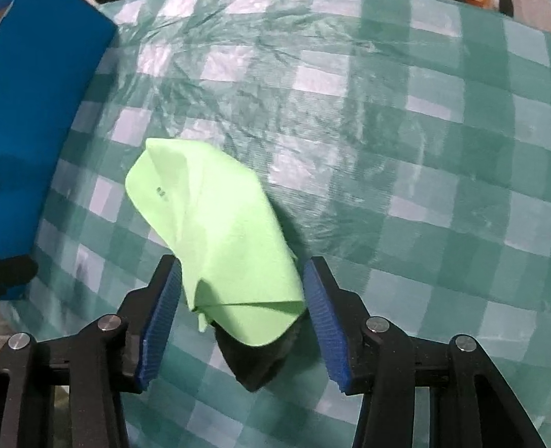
sensor-to-lime-green cloth near (x=221, y=232) distance:
13.5 centimeters
point (x=488, y=167) z distance from camera:
14.1 centimeters
nearer of point (x=470, y=224) and the blue cardboard box near (x=19, y=110):
point (x=470, y=224)
closer one (point (x=299, y=256), point (x=229, y=20)):
point (x=299, y=256)
camera-to-point (x=16, y=42) distance:
15.0 centimeters
point-to-point distance the blue cardboard box near (x=19, y=110)–the lime-green cloth near (x=221, y=232):
21.3 centimeters
point (x=299, y=256) ↔ point (x=488, y=167) distance:
11.8 centimeters
